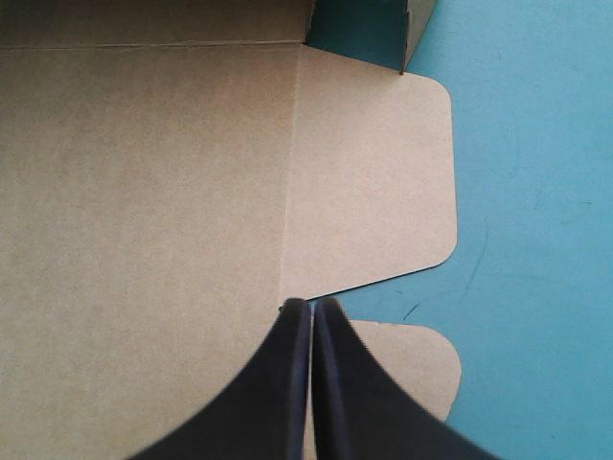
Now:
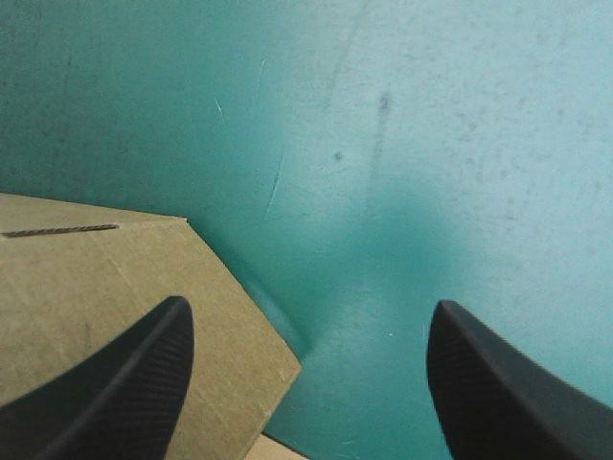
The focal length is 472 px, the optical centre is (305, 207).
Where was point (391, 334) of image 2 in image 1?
[476, 56]
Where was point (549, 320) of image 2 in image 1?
[606, 42]
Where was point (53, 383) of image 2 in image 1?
on the gripper
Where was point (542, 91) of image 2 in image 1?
out of view
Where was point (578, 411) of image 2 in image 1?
on the gripper
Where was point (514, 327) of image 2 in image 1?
[579, 47]
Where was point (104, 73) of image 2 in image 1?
out of view
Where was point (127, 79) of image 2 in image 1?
out of view
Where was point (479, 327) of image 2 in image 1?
on the gripper
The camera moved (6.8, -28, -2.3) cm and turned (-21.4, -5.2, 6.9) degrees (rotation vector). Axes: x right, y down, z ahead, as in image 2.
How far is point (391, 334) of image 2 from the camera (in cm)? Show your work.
Same point in image 1: (476, 56)
Lens distortion: small
Corrected for the turn = (476, 56) rotated by (21.4, 5.2, -6.9) degrees = (538, -221)
Shift in y = -221 - 334 = -555 px
Pixels from centre = -221 - 207 = -428 px
Depth = (focal length * move down - pixels from centre * move ahead) / shift = (472 * (-28) - (-428) * (-2.3)) / (-555) = (-13216 - 984.4) / (-555) = -14200.4 / (-555) = 25.6 cm
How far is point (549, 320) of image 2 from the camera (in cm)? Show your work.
Same point in image 1: (606, 42)
Lens distortion: small
Corrected for the turn = (606, 42) rotated by (21.4, 5.2, -6.9) degrees = (724, -281)
Shift in y = -281 - 320 = -601 px
Pixels from centre = -281 - 207 = -488 px
Depth = (focal length * move down - pixels from centre * move ahead) / shift = (472 * (-28) - (-488) * (-2.3)) / (-601) = (-13216 - 1122.4) / (-601) = -14338.4 / (-601) = 23.9 cm
